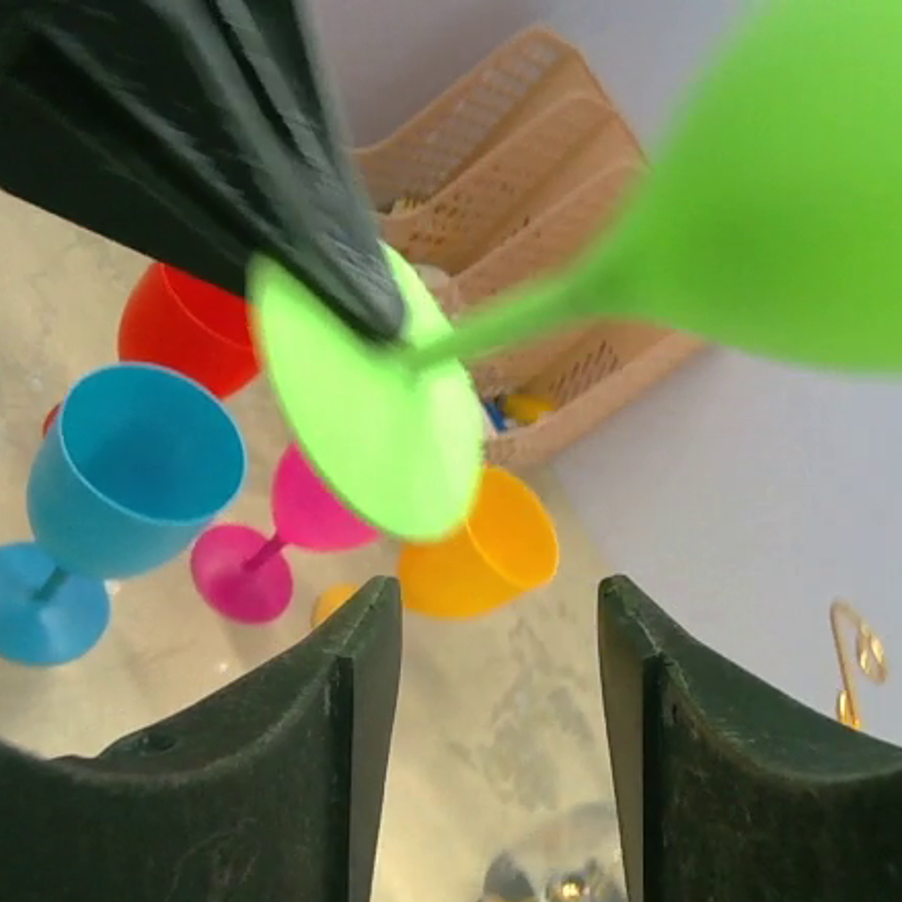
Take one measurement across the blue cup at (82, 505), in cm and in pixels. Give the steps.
Real span ≈ 6.3 cm
Opposite edges: (36, 462), (149, 567)
Span in pixels = √((149 - 36)² + (567 - 462)²) = 154 px
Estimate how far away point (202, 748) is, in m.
0.072
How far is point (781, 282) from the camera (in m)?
0.122
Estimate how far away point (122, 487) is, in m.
0.407
